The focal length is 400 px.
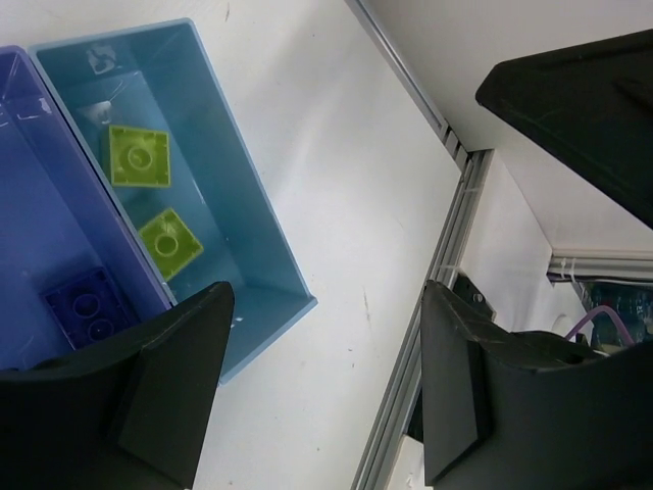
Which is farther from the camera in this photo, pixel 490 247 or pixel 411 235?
pixel 490 247

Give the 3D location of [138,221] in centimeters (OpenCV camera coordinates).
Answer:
(-11.4, -1.7, 24.1)

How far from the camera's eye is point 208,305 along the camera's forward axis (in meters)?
0.123

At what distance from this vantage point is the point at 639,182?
0.355 feet

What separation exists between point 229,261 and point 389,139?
8.63 inches

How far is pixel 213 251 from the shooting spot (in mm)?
276

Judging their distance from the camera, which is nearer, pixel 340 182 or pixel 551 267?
pixel 340 182

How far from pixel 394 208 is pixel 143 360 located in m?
0.357

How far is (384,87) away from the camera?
1.323 ft

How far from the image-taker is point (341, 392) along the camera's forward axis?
36.5 cm

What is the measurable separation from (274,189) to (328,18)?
0.165m

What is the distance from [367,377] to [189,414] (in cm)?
30.2

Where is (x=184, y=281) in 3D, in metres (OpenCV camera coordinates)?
(-0.093, 0.021, 0.261)

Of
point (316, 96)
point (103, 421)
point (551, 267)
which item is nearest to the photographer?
point (103, 421)

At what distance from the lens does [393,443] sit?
16.21 inches

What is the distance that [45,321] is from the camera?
210 mm

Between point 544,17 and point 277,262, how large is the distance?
0.350 metres

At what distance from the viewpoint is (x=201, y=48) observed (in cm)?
19.6

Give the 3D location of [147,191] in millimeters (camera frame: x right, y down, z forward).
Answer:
(-110, -35, 245)

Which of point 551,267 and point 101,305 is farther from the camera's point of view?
point 551,267

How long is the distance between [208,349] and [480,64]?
0.447 m

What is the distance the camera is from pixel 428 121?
0.458 metres

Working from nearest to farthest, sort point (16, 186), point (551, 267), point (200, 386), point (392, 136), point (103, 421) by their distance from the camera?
point (103, 421)
point (200, 386)
point (16, 186)
point (392, 136)
point (551, 267)
